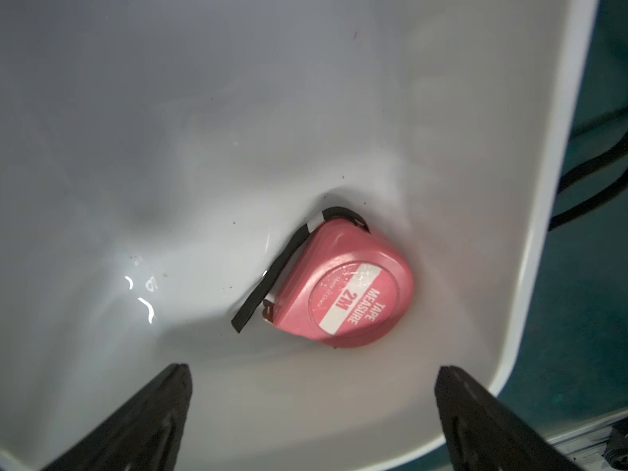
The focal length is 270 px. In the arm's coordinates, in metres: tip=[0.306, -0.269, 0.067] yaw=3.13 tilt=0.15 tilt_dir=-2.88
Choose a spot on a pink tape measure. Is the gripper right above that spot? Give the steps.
Pink tape measure: pixel (346, 293)
Spot straight below the gripper: (304, 315)
Error right in the picture ≈ 0.020 m
Error up in the picture ≈ 0.010 m
Picture right, in the arm's axes = (cos(yaw), sin(yaw)) = (cos(3.13), sin(3.13)) = (-1.000, 0.012)
Picture up, in the arm's axes = (-sin(yaw), cos(yaw)) = (-0.012, -1.000)
Move = error right × picture right + error up × picture up = 0.020 × (-1.000, 0.012) + 0.010 × (-0.012, -1.000) = (-0.020, -0.010) m
Goal = tip + move = (0.306, -0.269) + (-0.020, -0.010) = (0.286, -0.279) m
Distance to move = √((-0.020)² + (-0.010)²) = 0.022 m
Lined up (within 0.02 m)? 0.022 ≥ 0.02, so no
